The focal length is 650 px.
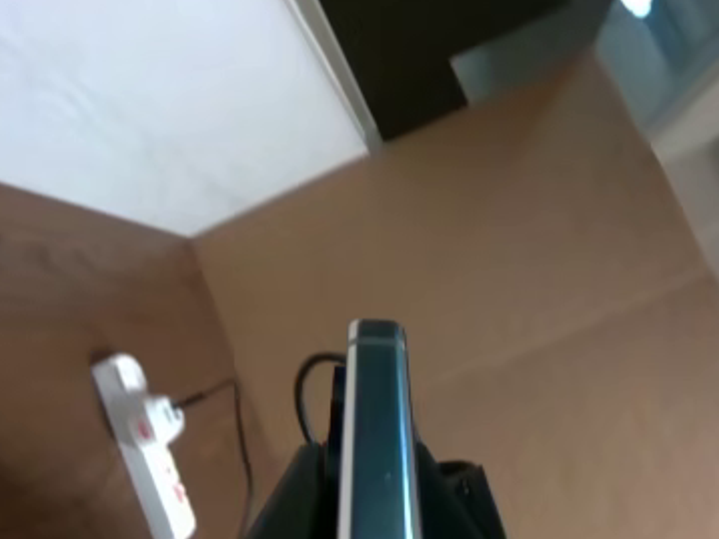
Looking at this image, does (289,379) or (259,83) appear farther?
(289,379)

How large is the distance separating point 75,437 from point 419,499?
64.2 centimetres

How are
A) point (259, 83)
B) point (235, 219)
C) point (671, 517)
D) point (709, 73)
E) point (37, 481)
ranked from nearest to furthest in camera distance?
point (37, 481)
point (259, 83)
point (671, 517)
point (235, 219)
point (709, 73)

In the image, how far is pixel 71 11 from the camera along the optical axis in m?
0.474

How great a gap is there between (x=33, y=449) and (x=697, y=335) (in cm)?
90.2

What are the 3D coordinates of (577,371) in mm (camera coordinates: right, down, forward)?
(341, 159, 1017)

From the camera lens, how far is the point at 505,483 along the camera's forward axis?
102.6cm

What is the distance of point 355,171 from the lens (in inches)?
43.69

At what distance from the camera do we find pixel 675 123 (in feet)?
8.133

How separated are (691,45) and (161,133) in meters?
3.040

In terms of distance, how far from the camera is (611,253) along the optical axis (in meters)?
1.017

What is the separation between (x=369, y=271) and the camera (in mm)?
1093

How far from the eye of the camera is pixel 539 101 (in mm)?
1053

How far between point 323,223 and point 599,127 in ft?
1.572

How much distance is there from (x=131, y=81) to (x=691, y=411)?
89.8 centimetres

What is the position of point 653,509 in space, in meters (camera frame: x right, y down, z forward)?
(0.443, 0.361, 0.981)

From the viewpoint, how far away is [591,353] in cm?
101.4

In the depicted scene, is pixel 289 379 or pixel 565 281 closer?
pixel 565 281

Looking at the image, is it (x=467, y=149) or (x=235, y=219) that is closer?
(x=467, y=149)

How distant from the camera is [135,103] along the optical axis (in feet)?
2.100

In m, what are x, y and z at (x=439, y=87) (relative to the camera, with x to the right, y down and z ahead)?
(0.136, -0.308, 1.088)

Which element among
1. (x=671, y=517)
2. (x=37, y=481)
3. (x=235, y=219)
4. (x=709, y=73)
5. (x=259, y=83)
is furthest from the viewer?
(x=709, y=73)

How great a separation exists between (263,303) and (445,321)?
0.313m
